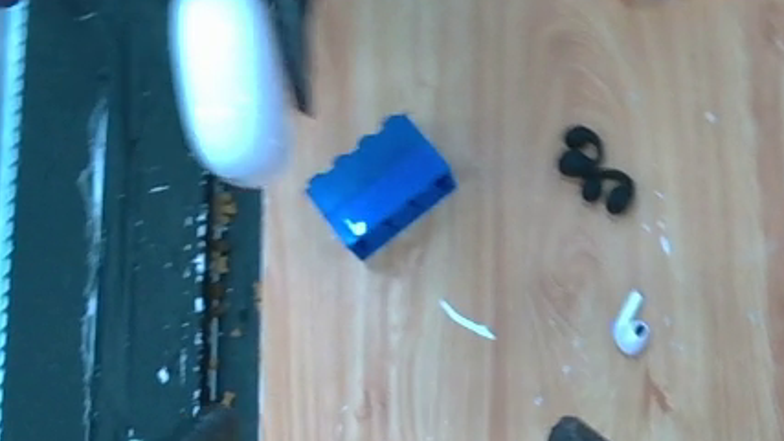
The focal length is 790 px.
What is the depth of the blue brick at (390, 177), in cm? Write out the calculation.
Real size ≈ 6.4 cm
Edges: (330, 226), (432, 144)
Apparent size = √((432 - 330)² + (226 - 144)²) = 131 px
Depth = focal length · real size / apparent size = 790 · 6.4 / 131 = 38.6 cm
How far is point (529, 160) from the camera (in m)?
0.411
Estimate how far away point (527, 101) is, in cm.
41.6
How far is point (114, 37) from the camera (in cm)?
45.6
